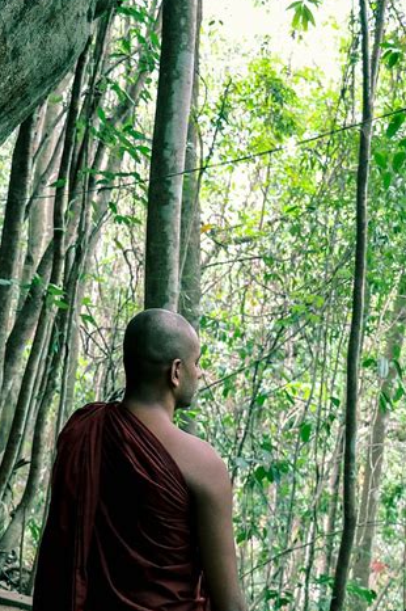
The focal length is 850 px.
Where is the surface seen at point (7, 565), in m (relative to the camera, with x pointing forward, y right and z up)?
(7.37, -1.70, -2.26)

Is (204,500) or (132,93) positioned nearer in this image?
(204,500)

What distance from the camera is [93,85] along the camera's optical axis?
21.2 ft

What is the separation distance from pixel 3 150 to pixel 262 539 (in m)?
9.28

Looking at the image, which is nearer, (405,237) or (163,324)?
(163,324)

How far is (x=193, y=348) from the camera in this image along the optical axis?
9.89 feet

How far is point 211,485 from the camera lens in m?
2.78

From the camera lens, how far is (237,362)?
10.2 metres

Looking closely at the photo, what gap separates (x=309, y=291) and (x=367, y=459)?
3704 millimetres

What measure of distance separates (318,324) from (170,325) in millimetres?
4972

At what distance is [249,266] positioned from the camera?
9678mm

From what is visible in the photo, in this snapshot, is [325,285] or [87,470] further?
[325,285]

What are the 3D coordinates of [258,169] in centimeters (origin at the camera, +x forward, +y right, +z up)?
(1053, 69, 167)

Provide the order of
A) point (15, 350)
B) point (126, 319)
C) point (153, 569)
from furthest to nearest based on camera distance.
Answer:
point (126, 319), point (15, 350), point (153, 569)

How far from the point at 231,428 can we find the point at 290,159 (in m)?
3.52

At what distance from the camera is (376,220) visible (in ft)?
25.5

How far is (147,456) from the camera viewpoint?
2.77 metres

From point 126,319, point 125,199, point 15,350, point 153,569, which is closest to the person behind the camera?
point 153,569

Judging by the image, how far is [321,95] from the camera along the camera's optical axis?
11.7 metres

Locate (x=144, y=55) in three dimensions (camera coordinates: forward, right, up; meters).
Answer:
(7.04, -0.47, 2.04)

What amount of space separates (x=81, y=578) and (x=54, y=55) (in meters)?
2.71

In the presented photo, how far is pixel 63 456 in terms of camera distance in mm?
2900

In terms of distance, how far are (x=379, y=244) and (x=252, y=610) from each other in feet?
11.2
